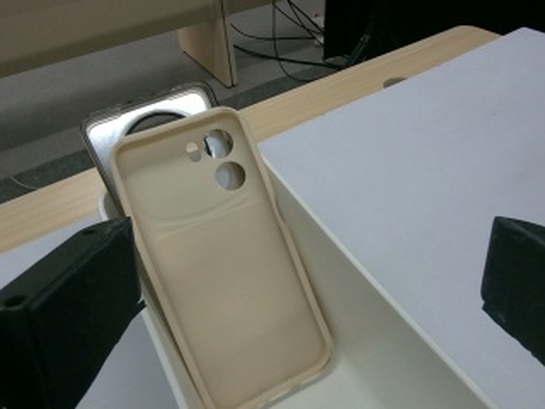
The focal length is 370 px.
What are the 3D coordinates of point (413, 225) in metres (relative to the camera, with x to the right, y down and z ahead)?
(0.118, 0.018, 0.306)

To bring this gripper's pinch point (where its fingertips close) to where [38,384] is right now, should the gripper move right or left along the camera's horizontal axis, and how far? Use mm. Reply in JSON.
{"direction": "left", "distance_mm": 50}

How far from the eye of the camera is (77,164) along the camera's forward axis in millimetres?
1487

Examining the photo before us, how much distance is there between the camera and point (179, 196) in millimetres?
218

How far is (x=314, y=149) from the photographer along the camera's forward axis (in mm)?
385

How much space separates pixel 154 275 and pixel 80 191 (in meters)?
0.24

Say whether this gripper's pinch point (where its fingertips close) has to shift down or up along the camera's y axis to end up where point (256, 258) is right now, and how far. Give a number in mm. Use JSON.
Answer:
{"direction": "down", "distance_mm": 24}

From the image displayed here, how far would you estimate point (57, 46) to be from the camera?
1.34 metres

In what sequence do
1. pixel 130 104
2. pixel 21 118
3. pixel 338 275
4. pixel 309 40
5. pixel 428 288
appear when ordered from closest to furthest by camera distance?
pixel 338 275 → pixel 130 104 → pixel 428 288 → pixel 21 118 → pixel 309 40

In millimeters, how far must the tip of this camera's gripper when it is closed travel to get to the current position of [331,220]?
206

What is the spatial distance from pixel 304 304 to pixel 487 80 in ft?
1.34

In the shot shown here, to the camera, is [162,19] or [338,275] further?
[162,19]

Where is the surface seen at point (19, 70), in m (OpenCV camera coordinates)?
(-0.908, -0.481, 1.338)

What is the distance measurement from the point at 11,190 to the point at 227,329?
1.54 metres

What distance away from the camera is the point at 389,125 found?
40.6 cm

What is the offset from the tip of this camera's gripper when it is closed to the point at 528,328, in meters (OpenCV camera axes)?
(0.044, 0.019, -0.035)

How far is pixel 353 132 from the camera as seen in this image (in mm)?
401

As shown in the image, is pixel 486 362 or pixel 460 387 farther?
pixel 486 362

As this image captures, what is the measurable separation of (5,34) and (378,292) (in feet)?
5.12

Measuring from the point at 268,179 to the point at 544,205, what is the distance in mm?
257

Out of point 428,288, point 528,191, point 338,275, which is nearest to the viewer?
point 338,275

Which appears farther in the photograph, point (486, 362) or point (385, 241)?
point (385, 241)

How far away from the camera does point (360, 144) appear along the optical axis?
1.268 feet

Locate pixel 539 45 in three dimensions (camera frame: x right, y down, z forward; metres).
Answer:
(0.380, -0.227, 0.515)

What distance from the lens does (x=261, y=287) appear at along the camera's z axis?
220 mm

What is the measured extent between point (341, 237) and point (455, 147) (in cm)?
17.2

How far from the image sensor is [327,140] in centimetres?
39.3
